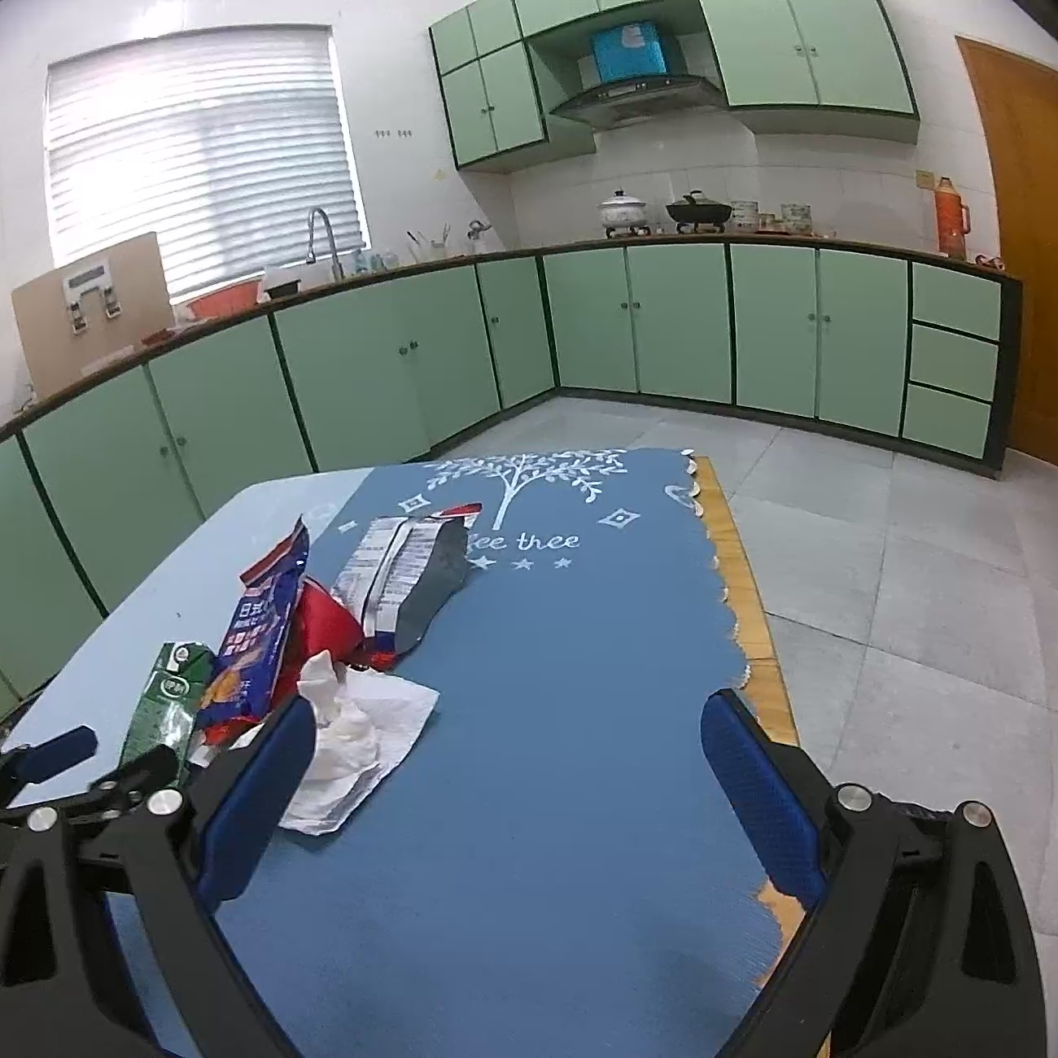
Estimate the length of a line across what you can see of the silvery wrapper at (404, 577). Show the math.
True size ≈ 7.0 cm
Edges: (356, 547), (445, 603)
Apparent size = √((445 − 356)² + (603 − 547)²) = 105 px
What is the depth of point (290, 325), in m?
1.394
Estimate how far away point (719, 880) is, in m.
0.149
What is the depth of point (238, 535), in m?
0.471
